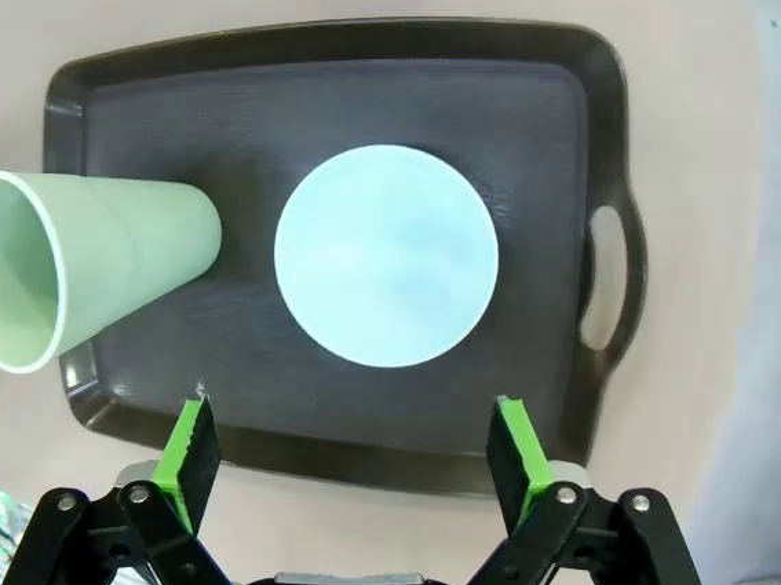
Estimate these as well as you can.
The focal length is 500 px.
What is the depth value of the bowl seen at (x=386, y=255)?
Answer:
0.257 metres.
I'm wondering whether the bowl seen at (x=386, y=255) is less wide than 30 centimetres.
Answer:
Yep.
